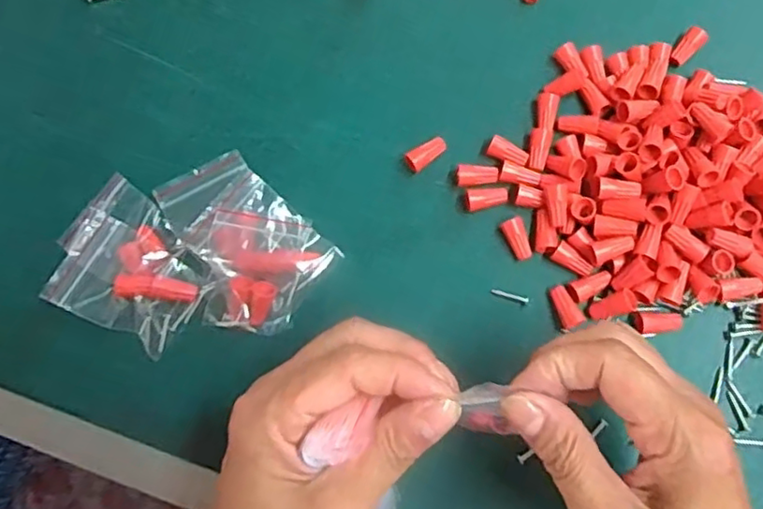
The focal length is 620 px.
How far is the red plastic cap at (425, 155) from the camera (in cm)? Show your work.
Opposite edges: (407, 166), (444, 140)
True size: about 2.5 cm
Apparent size = sqrt((444 - 407)^2 + (166 - 140)^2) = 45 px
Distance from the camera = focal length * true size / apparent size = 620 * 2.5 / 45 = 34.4 cm
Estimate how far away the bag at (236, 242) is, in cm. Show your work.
Opposite edges: (154, 191), (290, 320)
True size: about 9.9 cm
Apparent size = sqrt((290 - 154)^2 + (320 - 191)^2) = 187 px
Distance from the camera = focal length * true size / apparent size = 620 * 9.9 / 187 = 32.8 cm
